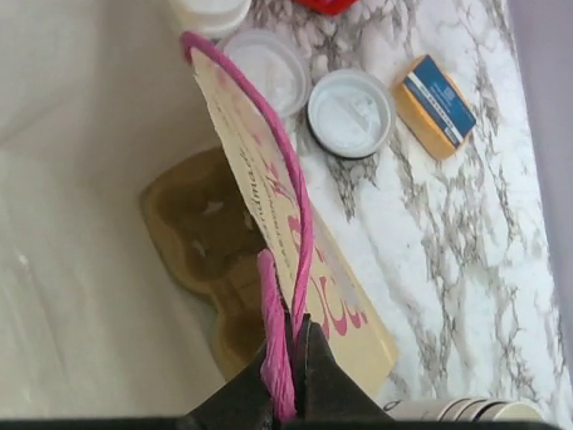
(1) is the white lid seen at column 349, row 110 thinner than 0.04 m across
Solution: no
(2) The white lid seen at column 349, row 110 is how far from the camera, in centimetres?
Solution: 51.7 cm
